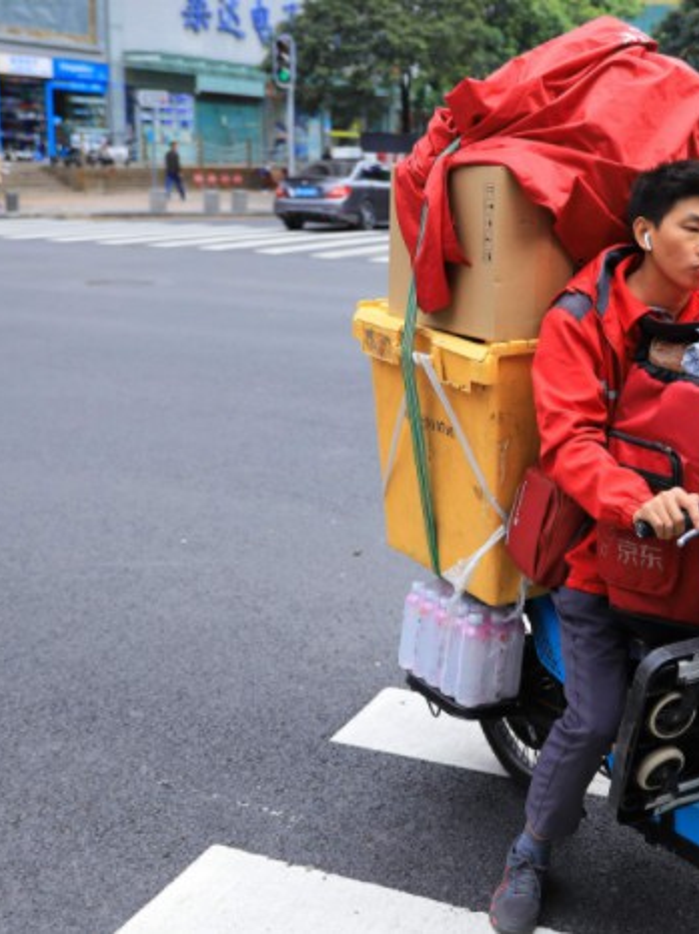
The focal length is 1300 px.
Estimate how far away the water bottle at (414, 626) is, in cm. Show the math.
Opposite edges: (420, 581), (403, 671)
Actual size ≈ 25.0 cm
Apparent size = √((420 − 403)² + (671 − 581)²) = 92 px
Depth = focal length × actual size / apparent size = 1300 × 25.0 / 92 = 353.3 cm
